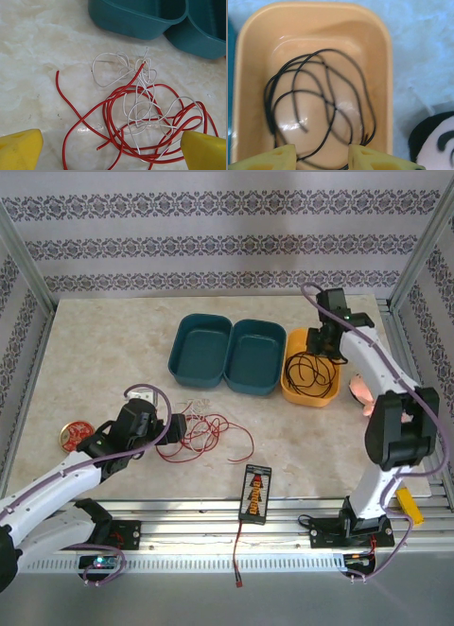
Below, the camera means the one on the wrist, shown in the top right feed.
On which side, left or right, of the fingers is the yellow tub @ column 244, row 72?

left

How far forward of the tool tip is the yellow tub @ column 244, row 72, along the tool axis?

0.101 m

